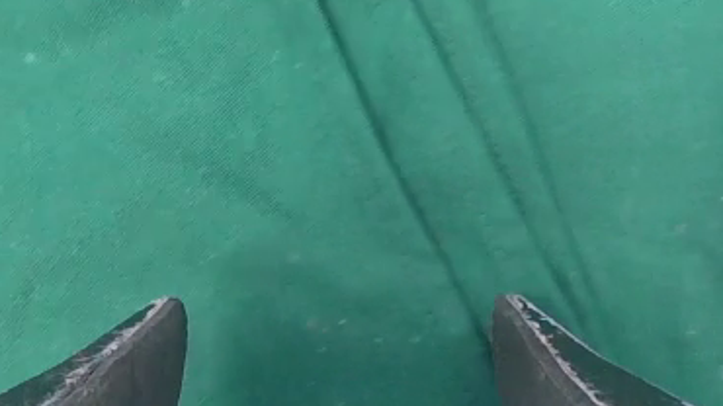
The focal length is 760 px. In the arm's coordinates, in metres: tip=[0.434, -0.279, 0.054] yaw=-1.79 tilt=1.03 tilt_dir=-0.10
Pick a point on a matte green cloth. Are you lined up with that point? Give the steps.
Matte green cloth: pixel (327, 26)
Spot straight below the gripper: (351, 310)
Gap right in the picture: about -0.004 m
Gap up in the picture: about 0.061 m
Picture right, in the arm's axes = (cos(yaw), sin(yaw)) = (cos(-1.79), sin(-1.79)) = (-0.217, -0.976)
Picture up, in the arm's axes = (-sin(yaw), cos(yaw)) = (0.976, -0.217)
Move = gap right * picture right + gap up * picture up = -0.004 * (-0.217, -0.976) + 0.061 * (0.976, -0.217) = (0.060, -0.009) m
Goal = tip + move = (0.434, -0.279) + (0.060, -0.009) = (0.494, -0.288) m
Length of the move = sqrt(0.060^2 + (-0.009)^2) = 0.061 m
Lined up (within 0.02 m)? 0.061 >= 0.02, so no
